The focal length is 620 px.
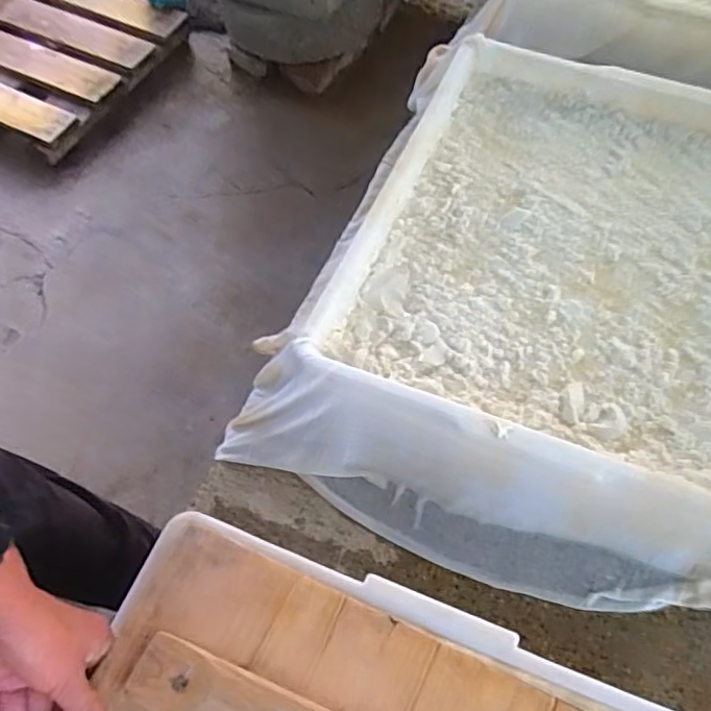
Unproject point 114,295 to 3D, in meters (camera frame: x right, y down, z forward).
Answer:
(-0.498, -0.117, 1.369)

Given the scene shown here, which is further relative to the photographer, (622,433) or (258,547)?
(622,433)

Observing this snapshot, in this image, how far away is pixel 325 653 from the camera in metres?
0.434

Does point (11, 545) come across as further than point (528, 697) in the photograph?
No

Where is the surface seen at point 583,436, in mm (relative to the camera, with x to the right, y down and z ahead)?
(218, 78, 571)

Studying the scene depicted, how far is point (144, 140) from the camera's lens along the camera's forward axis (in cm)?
159.6

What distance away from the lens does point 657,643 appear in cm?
53.3

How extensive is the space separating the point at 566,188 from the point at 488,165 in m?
0.096

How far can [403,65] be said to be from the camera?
1.731 meters

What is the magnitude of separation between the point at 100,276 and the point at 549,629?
1195mm

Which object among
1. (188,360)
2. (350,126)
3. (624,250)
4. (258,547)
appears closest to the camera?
(258,547)

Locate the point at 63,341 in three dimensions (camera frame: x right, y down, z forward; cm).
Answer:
(-59.0, -2.1, 133.1)

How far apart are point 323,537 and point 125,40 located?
160.4 centimetres

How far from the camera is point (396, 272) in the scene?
67.9 cm

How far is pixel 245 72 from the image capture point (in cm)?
168.8

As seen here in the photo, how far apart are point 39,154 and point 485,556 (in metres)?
1.513

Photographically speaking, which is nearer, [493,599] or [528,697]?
[528,697]

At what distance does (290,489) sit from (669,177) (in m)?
0.580

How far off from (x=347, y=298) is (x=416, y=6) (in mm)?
1519

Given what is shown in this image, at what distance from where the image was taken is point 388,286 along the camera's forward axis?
0.668 m

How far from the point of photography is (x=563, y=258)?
68.1 centimetres

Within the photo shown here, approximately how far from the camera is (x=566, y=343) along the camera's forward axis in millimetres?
625

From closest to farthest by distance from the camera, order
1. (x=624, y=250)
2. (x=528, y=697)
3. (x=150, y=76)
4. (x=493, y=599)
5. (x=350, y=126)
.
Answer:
(x=528, y=697), (x=493, y=599), (x=624, y=250), (x=350, y=126), (x=150, y=76)
